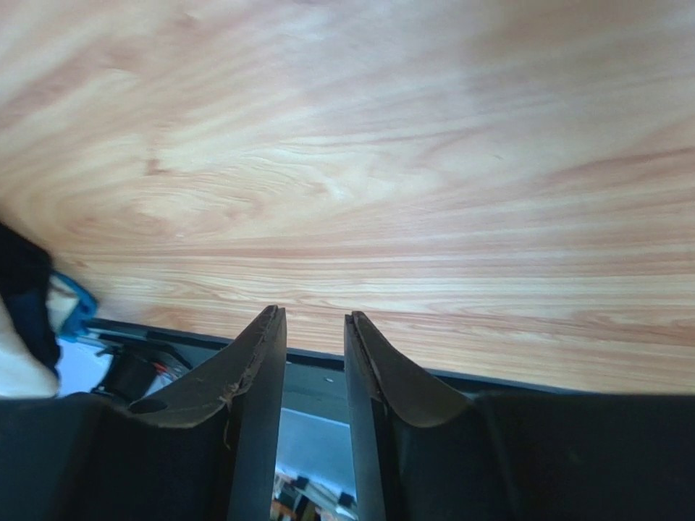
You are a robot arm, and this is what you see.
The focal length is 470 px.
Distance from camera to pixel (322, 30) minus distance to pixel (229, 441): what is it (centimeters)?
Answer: 10.0
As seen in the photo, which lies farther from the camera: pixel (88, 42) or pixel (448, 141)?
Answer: pixel (88, 42)
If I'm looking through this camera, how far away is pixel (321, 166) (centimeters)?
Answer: 21.4
